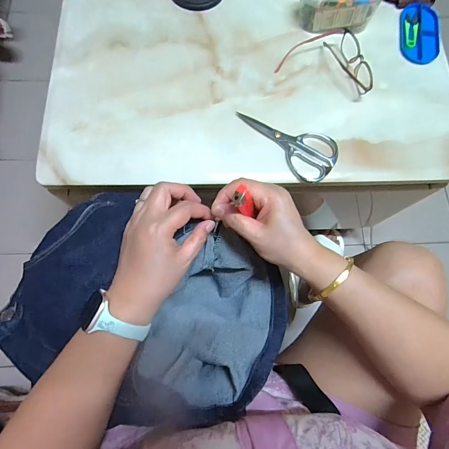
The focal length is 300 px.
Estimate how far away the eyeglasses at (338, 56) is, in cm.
53.9
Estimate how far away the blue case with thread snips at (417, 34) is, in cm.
57.7
